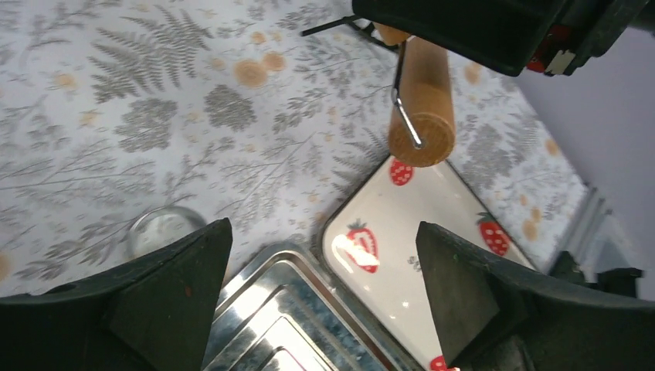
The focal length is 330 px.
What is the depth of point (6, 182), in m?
0.289
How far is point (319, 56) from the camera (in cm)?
47.9
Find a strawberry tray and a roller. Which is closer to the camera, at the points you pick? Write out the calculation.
Strawberry tray: pixel (402, 256), depth ≈ 44.9 cm
Roller: pixel (421, 100), depth ≈ 15.4 cm
Compare the depths: 15.4 < 44.9
Answer: roller
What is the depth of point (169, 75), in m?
0.377
